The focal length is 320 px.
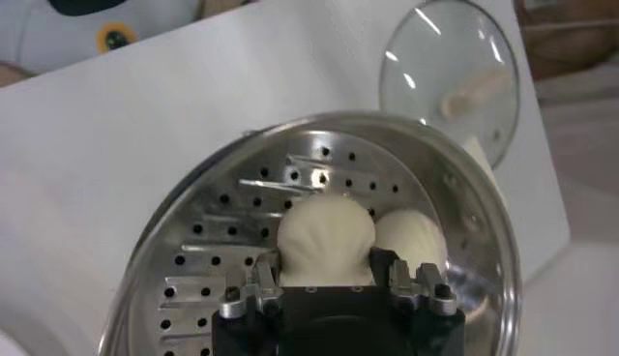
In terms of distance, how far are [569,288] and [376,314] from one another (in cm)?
60.1

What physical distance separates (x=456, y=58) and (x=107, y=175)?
51.3 centimetres

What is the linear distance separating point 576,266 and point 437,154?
22.31 inches

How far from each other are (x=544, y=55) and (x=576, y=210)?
0.875 metres

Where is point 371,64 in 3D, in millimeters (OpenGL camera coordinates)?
(84, 168, -448)

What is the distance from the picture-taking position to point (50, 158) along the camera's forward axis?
313 millimetres

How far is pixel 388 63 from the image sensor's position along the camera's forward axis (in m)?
0.457

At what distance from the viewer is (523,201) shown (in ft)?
1.912

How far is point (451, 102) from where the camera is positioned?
0.464 metres

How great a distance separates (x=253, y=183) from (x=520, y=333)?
0.538m

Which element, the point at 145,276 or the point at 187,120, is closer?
the point at 145,276

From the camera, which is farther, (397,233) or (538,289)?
(538,289)

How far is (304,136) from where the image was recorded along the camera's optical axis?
25.4cm

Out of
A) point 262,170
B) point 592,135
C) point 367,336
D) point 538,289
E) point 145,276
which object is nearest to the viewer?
point 367,336

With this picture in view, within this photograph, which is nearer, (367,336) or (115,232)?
(367,336)

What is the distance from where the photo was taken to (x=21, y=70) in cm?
74.6

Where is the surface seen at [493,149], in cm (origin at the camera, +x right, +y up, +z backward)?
(31.2, 5.9, -54.4)

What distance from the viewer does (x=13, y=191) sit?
304mm

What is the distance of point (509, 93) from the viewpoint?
54.9cm

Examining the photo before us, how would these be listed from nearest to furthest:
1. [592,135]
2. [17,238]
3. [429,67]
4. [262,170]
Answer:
[262,170]
[17,238]
[429,67]
[592,135]

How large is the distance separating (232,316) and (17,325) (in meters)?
0.312

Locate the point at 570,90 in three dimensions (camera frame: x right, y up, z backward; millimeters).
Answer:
(861, 311, -1051)

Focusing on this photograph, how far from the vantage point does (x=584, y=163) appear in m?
0.862
